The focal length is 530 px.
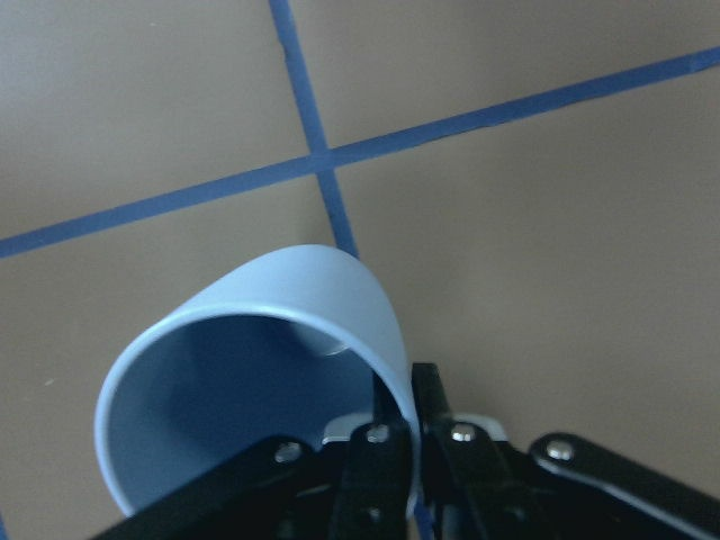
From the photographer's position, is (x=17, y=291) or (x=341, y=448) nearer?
(x=341, y=448)

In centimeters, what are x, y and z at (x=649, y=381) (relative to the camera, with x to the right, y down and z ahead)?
(14.6, 5.9, 27.3)

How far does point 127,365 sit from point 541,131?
0.224 m

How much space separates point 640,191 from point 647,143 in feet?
0.080

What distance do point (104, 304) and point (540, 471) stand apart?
0.837ft

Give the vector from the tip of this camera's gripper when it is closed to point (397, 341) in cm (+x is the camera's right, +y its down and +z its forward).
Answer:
(-0.2, -1.5, 1.0)

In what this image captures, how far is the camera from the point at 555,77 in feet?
0.871

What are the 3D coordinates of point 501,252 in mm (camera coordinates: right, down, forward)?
(68, -8, 272)

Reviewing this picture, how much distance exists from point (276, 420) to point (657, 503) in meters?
0.131

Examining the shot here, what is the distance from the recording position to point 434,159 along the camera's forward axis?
0.889 ft

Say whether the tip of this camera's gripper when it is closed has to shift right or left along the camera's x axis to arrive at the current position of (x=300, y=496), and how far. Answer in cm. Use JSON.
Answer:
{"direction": "left", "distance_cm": 2.5}

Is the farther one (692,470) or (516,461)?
(692,470)

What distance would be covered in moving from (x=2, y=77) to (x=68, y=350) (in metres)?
0.149

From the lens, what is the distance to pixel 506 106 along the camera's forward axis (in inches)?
10.49

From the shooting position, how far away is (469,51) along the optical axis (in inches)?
10.49

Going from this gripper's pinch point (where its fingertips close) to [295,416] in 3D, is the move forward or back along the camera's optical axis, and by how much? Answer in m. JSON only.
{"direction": "forward", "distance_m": 0.035}

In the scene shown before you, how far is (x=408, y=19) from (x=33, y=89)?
199mm

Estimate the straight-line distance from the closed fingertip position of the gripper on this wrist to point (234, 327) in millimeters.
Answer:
80

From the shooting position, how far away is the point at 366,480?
3.66 inches

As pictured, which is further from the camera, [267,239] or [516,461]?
[267,239]

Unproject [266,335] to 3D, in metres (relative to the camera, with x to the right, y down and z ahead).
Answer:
(-0.044, 0.029, 0.226)

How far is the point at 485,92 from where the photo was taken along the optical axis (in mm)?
267

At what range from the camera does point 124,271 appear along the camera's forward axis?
0.283 metres

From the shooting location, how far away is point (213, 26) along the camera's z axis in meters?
0.268

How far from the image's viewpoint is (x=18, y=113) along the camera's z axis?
277 mm
